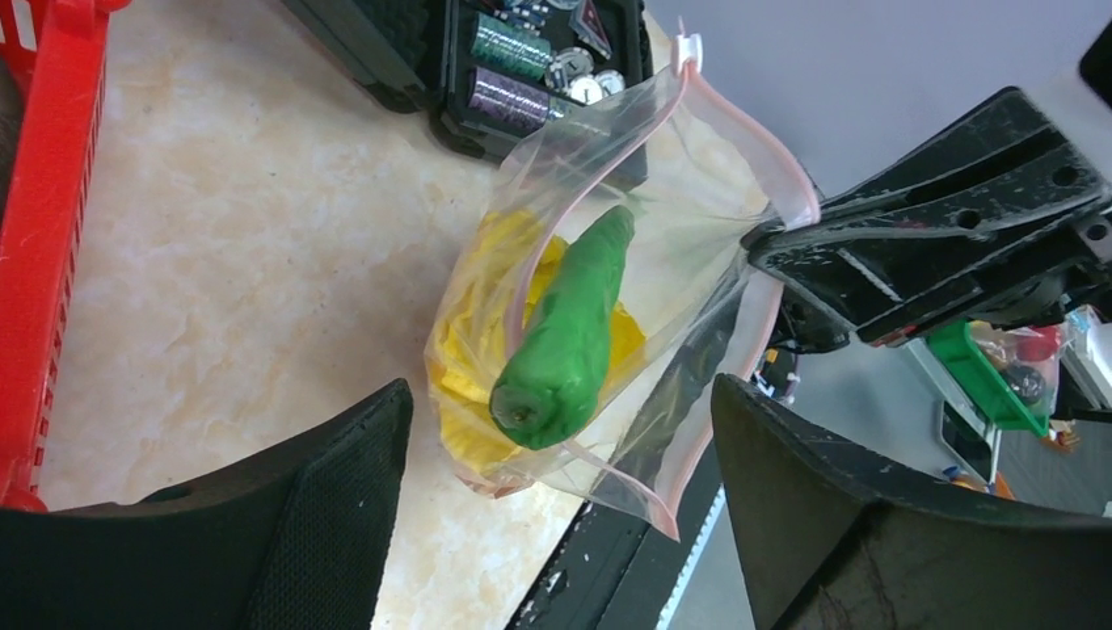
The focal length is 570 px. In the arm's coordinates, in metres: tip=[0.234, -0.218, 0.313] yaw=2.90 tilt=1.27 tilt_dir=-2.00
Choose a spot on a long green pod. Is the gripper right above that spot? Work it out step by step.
Long green pod: pixel (546, 390)
Spot straight below the gripper: (565, 388)
Gap right in the image ≈ -0.007 m
Gap up in the image ≈ -0.002 m
Image right, in the arm's axes = (cos(yaw), sin(yaw)) = (cos(2.90), sin(2.90)) = (-0.971, 0.239)
Image up, in the arm's axes = (-sin(yaw), cos(yaw)) = (-0.239, -0.971)
Move = gap right * image right + gap up * image up = -0.007 * (-0.971, 0.239) + (-0.002) * (-0.239, -0.971) = (0.007, 0.000) m
New position = tip + move = (0.234, -0.218) + (0.007, 0.000) = (0.241, -0.218) m
Distance to move = sqrt(0.007^2 + 0.000^2) = 0.007 m
Lined up (within 0.02 m)? 0.007 < 0.02, so yes
